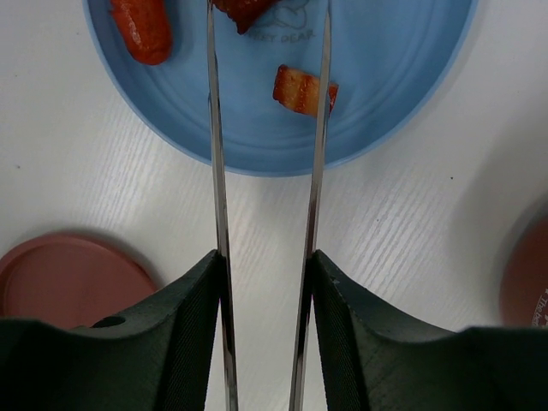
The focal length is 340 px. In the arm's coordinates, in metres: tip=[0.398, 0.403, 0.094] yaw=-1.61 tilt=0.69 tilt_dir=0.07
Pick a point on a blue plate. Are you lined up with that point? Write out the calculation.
Blue plate: pixel (395, 46)
Where the gripper would land if lowered vertically: (277, 218)
Offset right in the image ≈ 0.065 m
Offset up in the image ≈ 0.103 m
Image right, in the arm's axes = (cos(yaw), sin(yaw)) = (cos(-1.61), sin(-1.61)) = (-0.039, -0.999)
Image up, in the arm's axes = (-sin(yaw), cos(yaw)) = (0.999, -0.039)
Move = offset right × image right + offset up × image up = 0.065 × (-0.039, -0.999) + 0.103 × (0.999, -0.039) = (0.100, -0.069) m
Target = tip + move = (0.398, 0.403) + (0.100, -0.069) = (0.498, 0.334) m
Length of the move = √(0.100² + (-0.069)²) = 0.121 m
Lined up (within 0.02 m)? 0.121 ≥ 0.02, so no
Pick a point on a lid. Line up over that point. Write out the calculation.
Lid: pixel (63, 280)
Where the gripper would land if lowered vertically: (277, 218)
Offset right in the image ≈ -0.155 m
Offset up in the image ≈ -0.050 m
Image right, in the arm's axes = (cos(yaw), sin(yaw)) = (cos(-1.61), sin(-1.61)) = (-0.039, -0.999)
Image up, in the arm's axes = (-sin(yaw), cos(yaw)) = (0.999, -0.039)
Move = offset right × image right + offset up × image up = -0.155 × (-0.039, -0.999) + (-0.050) × (0.999, -0.039) = (-0.044, 0.157) m
Target = tip + move = (0.398, 0.403) + (-0.044, 0.157) = (0.354, 0.560) m
Length of the move = √((-0.044)² + 0.157²) = 0.163 m
Lined up before the move (within 0.02 m)? 0.163 ≥ 0.02, so no
